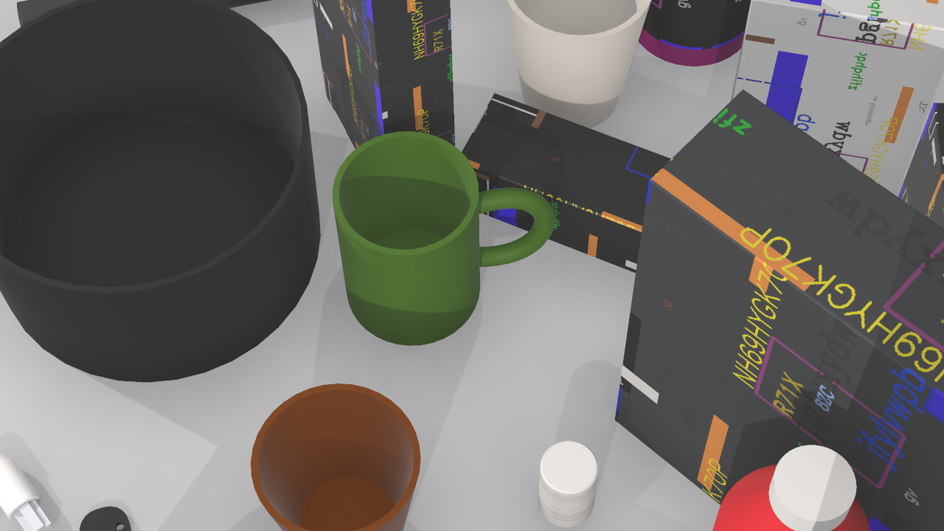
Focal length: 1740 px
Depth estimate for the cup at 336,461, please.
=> 808 millimetres
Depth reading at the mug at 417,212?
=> 872 millimetres
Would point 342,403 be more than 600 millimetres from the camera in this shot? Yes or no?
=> Yes
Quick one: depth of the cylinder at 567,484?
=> 775 millimetres
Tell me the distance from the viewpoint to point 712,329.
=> 697 millimetres
